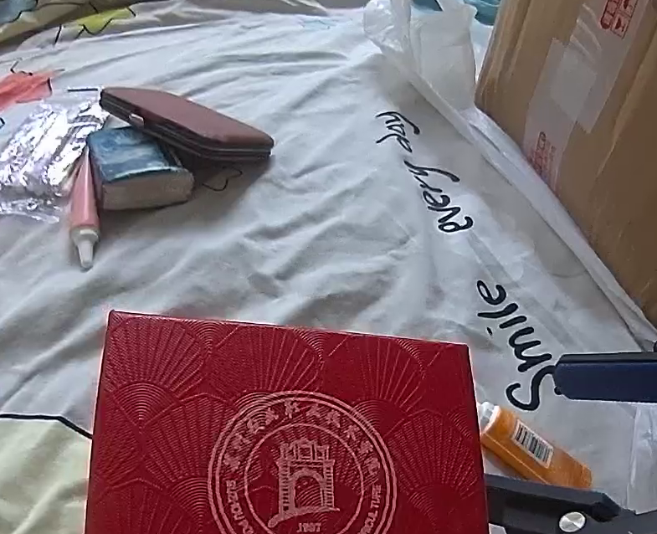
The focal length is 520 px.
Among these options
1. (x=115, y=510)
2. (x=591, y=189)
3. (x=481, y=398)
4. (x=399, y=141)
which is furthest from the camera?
(x=399, y=141)

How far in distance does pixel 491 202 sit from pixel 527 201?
23 millimetres

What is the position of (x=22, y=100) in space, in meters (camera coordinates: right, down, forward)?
(-0.231, -0.143, 0.339)

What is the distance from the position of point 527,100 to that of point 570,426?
0.702ft

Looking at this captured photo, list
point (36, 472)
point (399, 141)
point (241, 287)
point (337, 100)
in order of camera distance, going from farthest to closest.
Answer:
1. point (337, 100)
2. point (399, 141)
3. point (241, 287)
4. point (36, 472)

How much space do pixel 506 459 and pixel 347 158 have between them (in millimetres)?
190

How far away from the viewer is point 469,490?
0.269 ft

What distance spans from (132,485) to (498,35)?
373 mm

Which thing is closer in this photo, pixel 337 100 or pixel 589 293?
pixel 589 293

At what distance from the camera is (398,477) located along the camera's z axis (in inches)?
3.13

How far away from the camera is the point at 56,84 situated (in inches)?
14.01

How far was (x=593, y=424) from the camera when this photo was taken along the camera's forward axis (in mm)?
202

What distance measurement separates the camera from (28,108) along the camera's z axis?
330mm

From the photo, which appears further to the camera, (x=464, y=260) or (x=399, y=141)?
(x=399, y=141)

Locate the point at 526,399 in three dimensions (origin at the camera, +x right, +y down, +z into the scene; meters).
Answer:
(0.087, 0.054, 0.208)

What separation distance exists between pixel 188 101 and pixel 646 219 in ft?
0.902

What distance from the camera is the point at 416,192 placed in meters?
0.284

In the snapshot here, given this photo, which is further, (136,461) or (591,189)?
(591,189)

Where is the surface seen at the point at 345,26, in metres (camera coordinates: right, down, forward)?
(0.020, -0.239, 0.469)

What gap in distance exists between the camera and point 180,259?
0.230m

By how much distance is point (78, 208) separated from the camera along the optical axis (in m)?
0.233

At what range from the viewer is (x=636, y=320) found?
241 mm

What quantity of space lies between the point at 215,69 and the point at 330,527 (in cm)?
36.8
